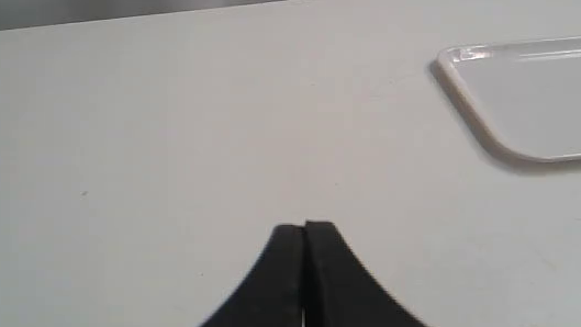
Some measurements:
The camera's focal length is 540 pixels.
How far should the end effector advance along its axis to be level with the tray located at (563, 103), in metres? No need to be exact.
0.32 metres.

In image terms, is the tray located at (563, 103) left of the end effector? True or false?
False.

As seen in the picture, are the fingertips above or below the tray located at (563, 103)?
Below.

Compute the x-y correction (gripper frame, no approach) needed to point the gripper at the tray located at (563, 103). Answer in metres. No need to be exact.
Right 0.21 metres, down 0.05 metres.

